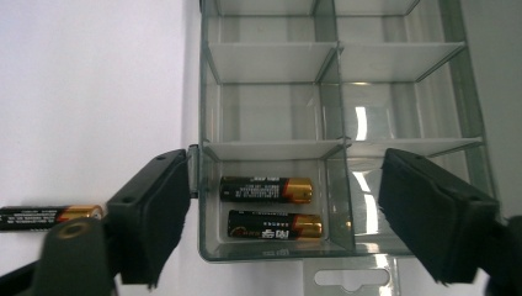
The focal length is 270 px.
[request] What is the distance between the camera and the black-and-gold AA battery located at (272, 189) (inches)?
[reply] 5.6
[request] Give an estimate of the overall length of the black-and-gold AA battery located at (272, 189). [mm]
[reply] 49
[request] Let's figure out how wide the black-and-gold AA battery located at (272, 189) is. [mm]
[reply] 13
